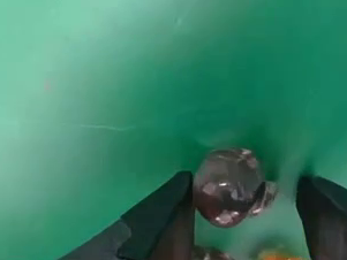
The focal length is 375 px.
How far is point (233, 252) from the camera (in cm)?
11.4
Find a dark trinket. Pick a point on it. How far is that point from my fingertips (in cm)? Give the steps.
Where the fingertips would meet: at (247, 191), depth ≈ 11.0 cm
Dark trinket: at (230, 188), depth ≈ 9.2 cm
Ahead = object depth − fingertip depth = 9.2 − 11.0 = -1.8 cm
Right of the fingertips ≈ -0.6 cm
Down from the fingertips ≈ -0.4 cm
Straight-line distance = √(ahead² + right² + down²) = √((-1.8)² + (-0.6)² + (-0.4)²) = 1.9 cm
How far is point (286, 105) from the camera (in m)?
0.094
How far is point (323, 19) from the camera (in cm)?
8.6
